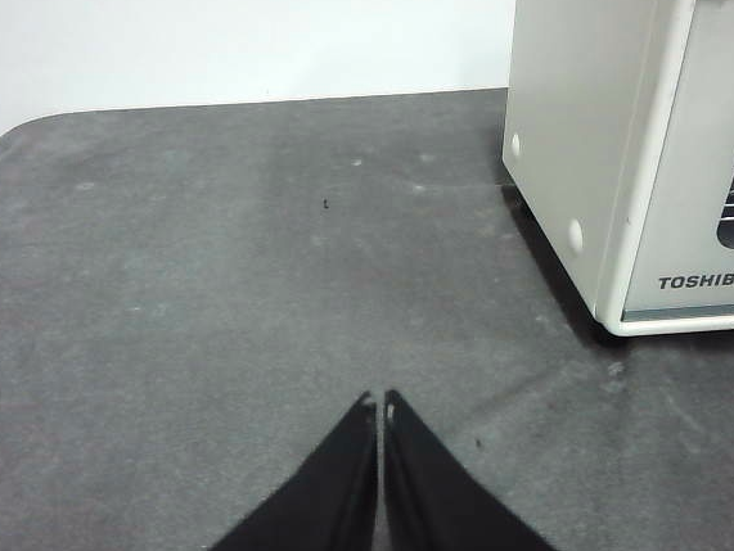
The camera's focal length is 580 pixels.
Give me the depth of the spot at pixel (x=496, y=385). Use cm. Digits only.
29.4
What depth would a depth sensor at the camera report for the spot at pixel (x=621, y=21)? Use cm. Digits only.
23.2
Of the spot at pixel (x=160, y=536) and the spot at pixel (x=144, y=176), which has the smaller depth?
spot at pixel (x=160, y=536)
